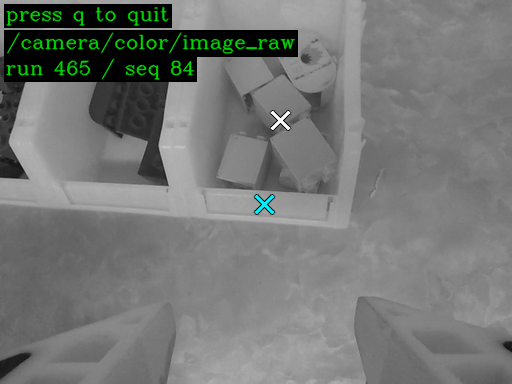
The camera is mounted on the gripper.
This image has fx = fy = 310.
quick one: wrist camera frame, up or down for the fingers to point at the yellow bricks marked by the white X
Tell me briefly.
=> Direction: up.
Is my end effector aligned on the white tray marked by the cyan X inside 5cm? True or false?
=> True.
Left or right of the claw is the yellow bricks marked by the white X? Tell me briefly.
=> For the yellow bricks marked by the white X, it's right.
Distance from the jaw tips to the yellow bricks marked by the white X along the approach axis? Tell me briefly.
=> Close to 17.9cm.
